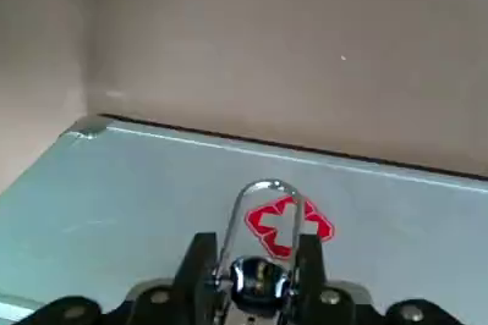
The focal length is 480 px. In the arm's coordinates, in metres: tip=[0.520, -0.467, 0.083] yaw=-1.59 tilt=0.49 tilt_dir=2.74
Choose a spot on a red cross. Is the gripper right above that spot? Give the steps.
Red cross: pixel (288, 225)
Going straight down, the gripper lands at: (259, 259)
Error right in the image ≈ 0.003 m
Error up in the image ≈ -0.012 m (as if seen from straight overhead; perspective puts the point's pixel above the landing spot)
Image right, in the arm's axes = (cos(yaw), sin(yaw)) = (cos(-1.59), sin(-1.59)) = (-0.019, -1.000)
Image up, in the arm's axes = (-sin(yaw), cos(yaw)) = (1.000, -0.019)
Move = error right × image right + error up × image up = 0.003 × (-0.019, -1.000) + (-0.012) × (1.000, -0.019) = (-0.012, -0.003) m
Target = tip + move = (0.520, -0.467) + (-0.012, -0.003) = (0.508, -0.470) m
Length of the move = √((-0.012)² + (-0.003)²) = 0.012 m
Lined up (within 0.02 m)? 0.012 < 0.02, so yes
